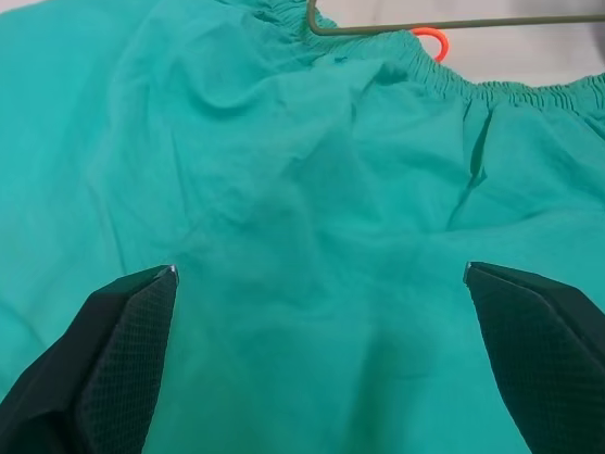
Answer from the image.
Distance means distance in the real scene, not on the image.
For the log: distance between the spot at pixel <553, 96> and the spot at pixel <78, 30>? The distance of the spot at pixel <553, 96> from the spot at pixel <78, 30> is about 266 mm.
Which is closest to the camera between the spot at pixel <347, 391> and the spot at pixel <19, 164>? Looking at the spot at pixel <347, 391> and the spot at pixel <19, 164>, what sits nearer the lens is the spot at pixel <347, 391>.
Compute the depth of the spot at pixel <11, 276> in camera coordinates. Looking through the camera, the spot at pixel <11, 276> is about 153 mm away.
